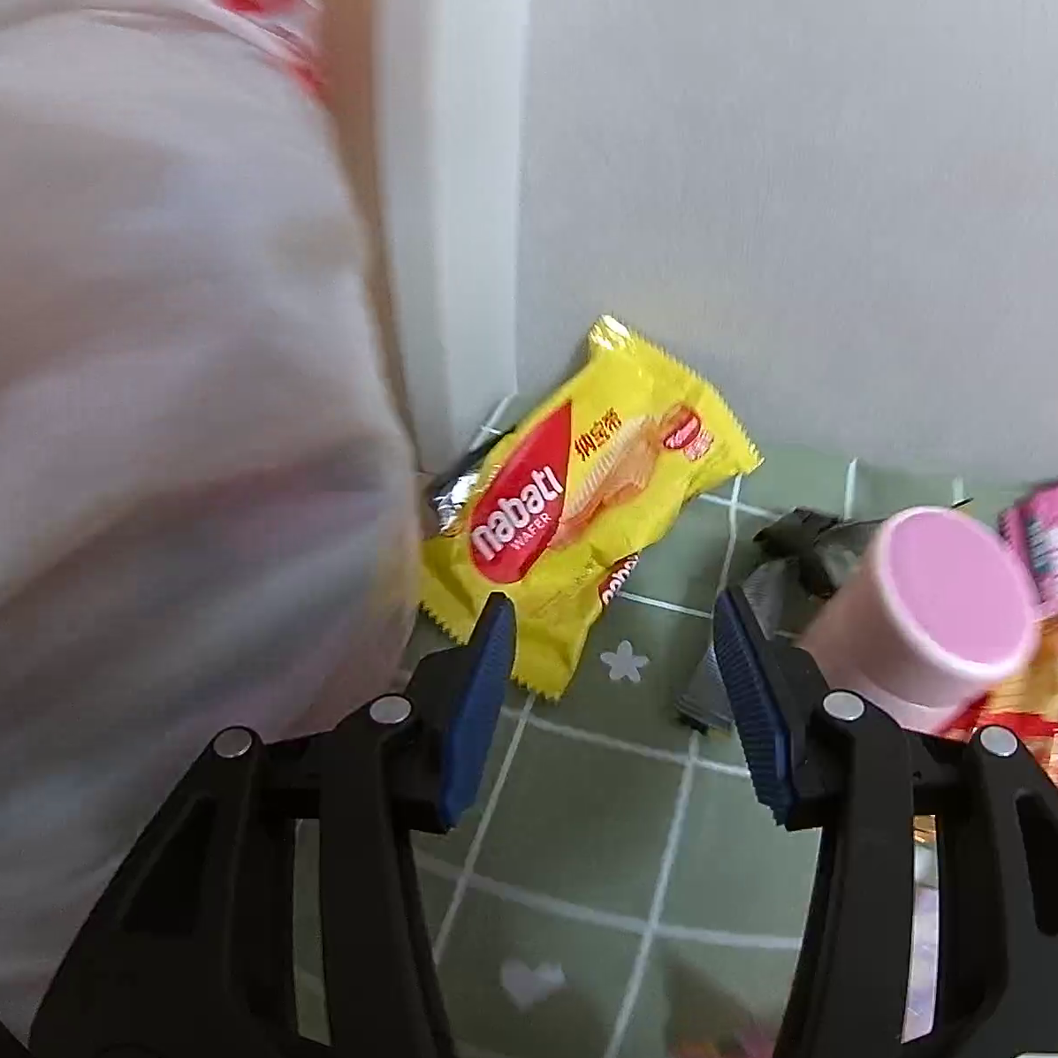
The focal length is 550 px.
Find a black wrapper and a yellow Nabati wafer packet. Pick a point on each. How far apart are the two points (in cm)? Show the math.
Black wrapper: at (795, 549), depth ≈ 17.6 cm
Yellow Nabati wafer packet: at (582, 513), depth ≈ 17.9 cm
Gap across the image ≈ 7.2 cm
Depth gap = 17.9 - 17.6 = 0.3 cm
Distance = √(gap across the image² + depth gap²) = √(7.2² + 0.3²) = 7.2 cm
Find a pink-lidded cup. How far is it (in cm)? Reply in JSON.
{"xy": [926, 619], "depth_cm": 10.3}
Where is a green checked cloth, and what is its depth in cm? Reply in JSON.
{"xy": [618, 839], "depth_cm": 11.7}
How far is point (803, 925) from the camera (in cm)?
9.9
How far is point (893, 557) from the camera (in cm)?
11.3
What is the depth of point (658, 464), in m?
0.19
